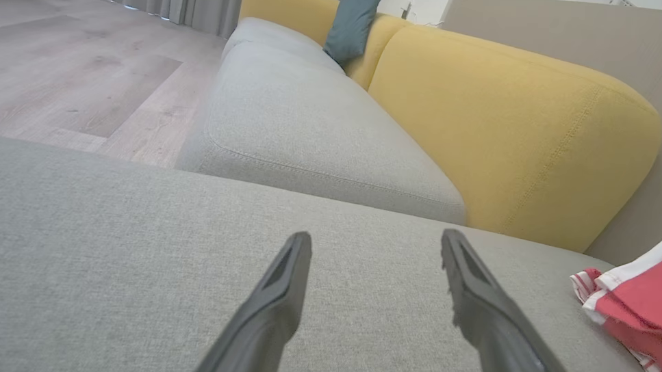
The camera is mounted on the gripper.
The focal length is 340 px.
Of the two, the spot at pixel [157, 11] and the teal cushion at pixel [352, 17], the farther is the spot at pixel [157, 11].
Out of the spot at pixel [579, 161] and the spot at pixel [633, 293], closest to the camera is the spot at pixel [633, 293].
Relative to the camera, the spot at pixel [129, 48] sits at a depth of 202.9 centimeters.
The direct distance between the spot at pixel [579, 161] and the teal cushion at pixel [352, 17] works out to 148.8 centimeters.
As for the spot at pixel [600, 102] and the spot at pixel [238, 368], the farther away is the spot at pixel [600, 102].
